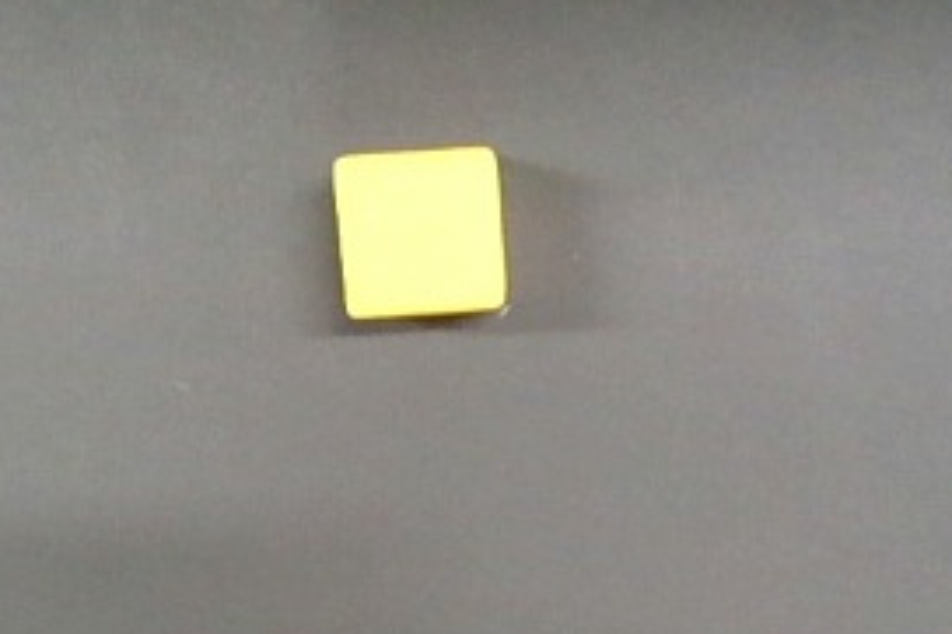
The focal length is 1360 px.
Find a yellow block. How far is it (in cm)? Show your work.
Pixel: (418, 215)
Edges: (415, 153), (427, 314)
Span in the image = √((427 − 415)² + (314 − 153)²) = 161 px
Physical span ≈ 4.9 cm
Depth = focal length × physical span / span in the image = 1360 × 4.9 / 161 = 41.4 cm
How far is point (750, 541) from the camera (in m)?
0.492
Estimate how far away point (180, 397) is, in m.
0.481
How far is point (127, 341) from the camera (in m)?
0.478
